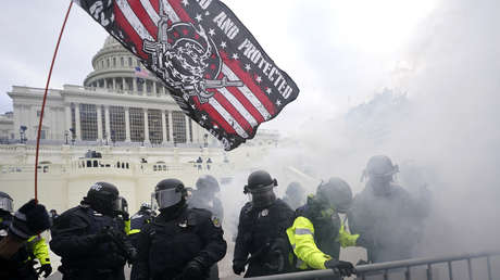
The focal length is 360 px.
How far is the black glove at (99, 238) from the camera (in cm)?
322.7
